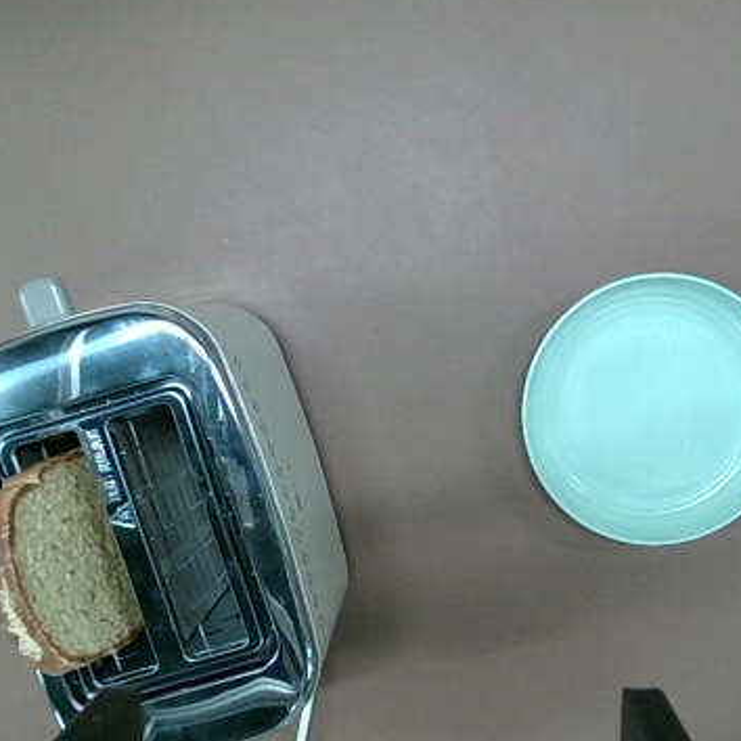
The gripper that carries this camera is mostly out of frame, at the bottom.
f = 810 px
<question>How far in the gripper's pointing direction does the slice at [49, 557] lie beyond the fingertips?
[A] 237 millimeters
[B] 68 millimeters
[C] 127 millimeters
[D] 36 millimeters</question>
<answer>A</answer>
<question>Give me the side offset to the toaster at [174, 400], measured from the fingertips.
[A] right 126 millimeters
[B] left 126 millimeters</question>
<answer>B</answer>
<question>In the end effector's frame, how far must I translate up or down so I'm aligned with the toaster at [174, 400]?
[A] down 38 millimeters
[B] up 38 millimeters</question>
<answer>B</answer>
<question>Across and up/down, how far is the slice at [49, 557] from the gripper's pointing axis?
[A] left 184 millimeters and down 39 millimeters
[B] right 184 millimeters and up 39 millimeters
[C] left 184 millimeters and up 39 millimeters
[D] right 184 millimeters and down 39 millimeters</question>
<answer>A</answer>
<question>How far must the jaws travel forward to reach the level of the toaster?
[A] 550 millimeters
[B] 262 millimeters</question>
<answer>B</answer>
